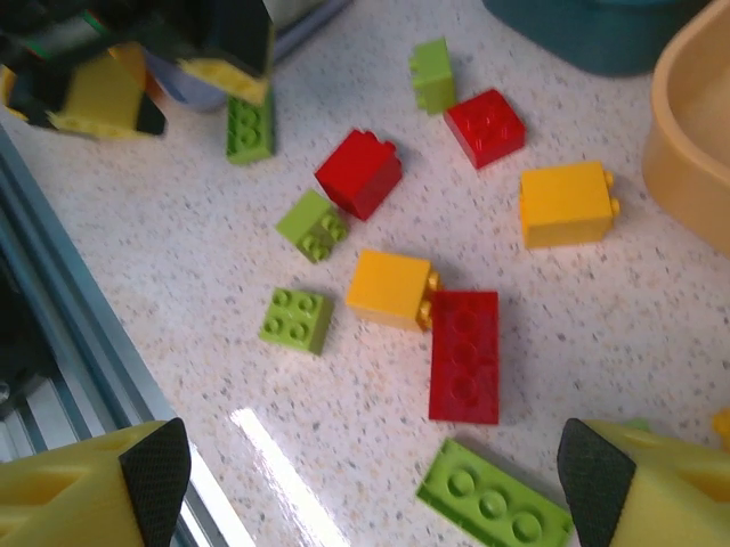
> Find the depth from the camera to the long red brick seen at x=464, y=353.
~214 mm
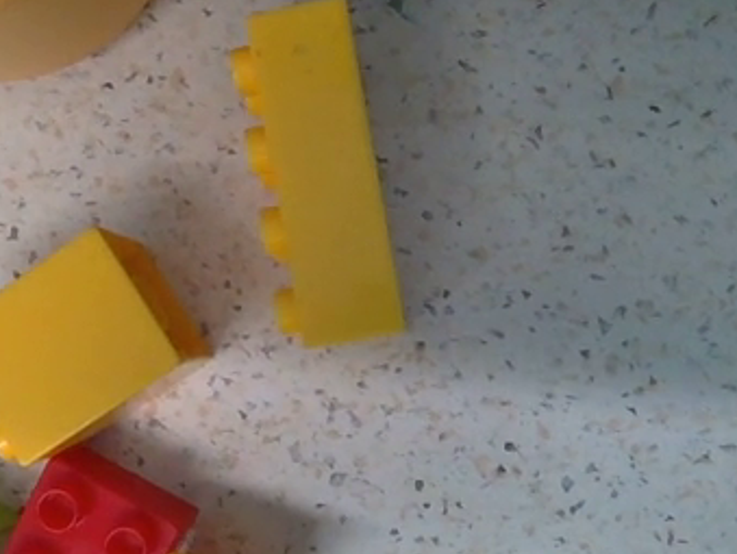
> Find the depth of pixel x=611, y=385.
~187 mm
